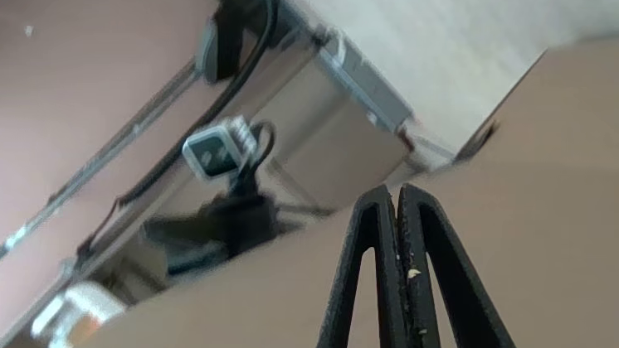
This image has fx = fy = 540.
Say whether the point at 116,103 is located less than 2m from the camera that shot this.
Yes
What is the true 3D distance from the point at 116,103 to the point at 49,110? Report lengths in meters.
0.16m
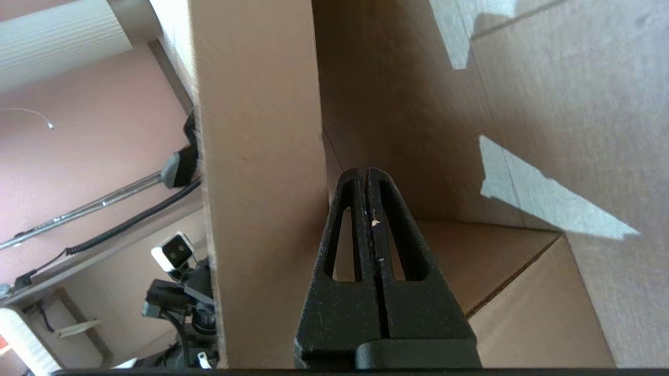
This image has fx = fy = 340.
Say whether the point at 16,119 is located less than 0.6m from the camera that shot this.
No
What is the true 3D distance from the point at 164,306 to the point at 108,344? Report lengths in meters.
1.16m
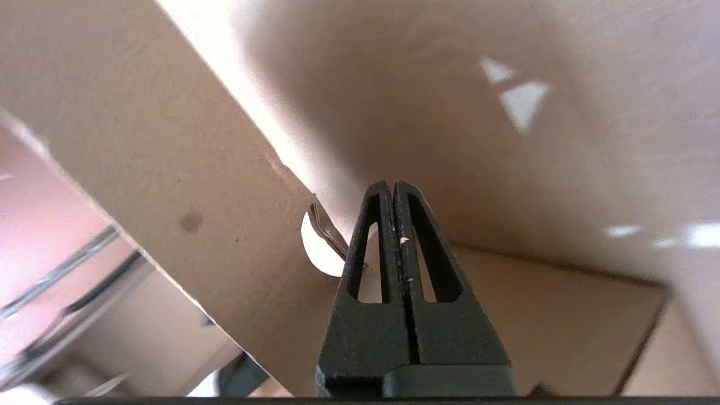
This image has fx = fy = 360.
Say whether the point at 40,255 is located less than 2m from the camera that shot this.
Yes
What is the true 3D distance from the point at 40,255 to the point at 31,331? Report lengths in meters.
0.24m
